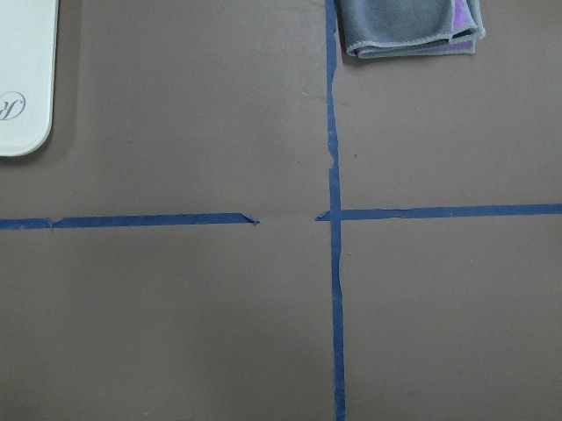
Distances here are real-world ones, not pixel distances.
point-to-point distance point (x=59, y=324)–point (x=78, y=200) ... 11.8 cm
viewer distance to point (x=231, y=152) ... 39.1 cm
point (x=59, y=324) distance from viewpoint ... 38.1 cm
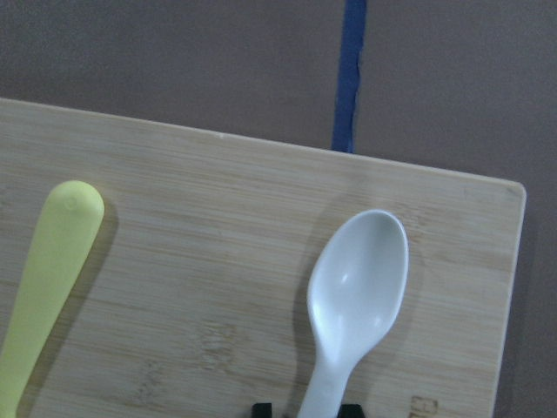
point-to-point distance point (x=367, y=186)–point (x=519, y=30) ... 9.7 cm
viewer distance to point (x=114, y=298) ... 16.4 cm
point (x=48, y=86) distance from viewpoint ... 18.0 cm
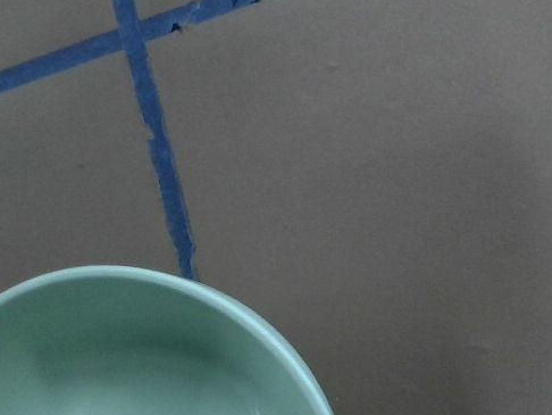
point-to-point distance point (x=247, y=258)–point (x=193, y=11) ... 10.9 cm
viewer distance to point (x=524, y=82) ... 20.0 cm
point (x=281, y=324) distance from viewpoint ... 21.6 cm
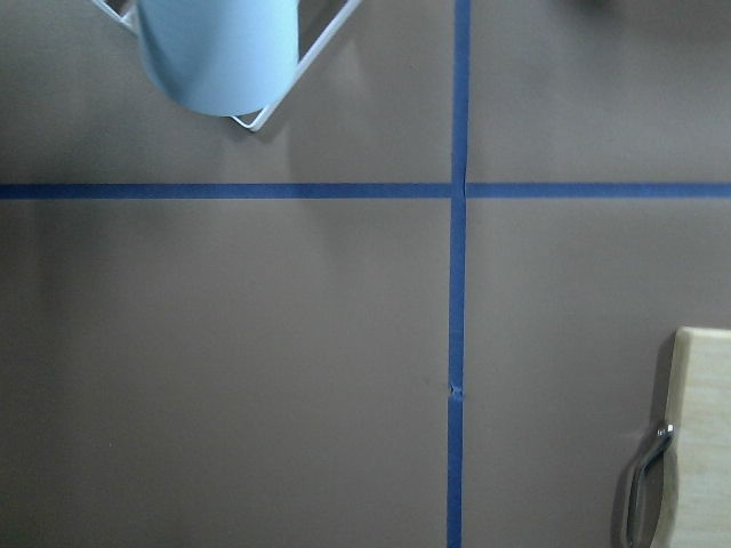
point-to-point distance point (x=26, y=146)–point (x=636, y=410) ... 43.5 cm
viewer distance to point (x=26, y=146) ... 34.5 cm
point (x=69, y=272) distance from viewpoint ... 35.2 cm
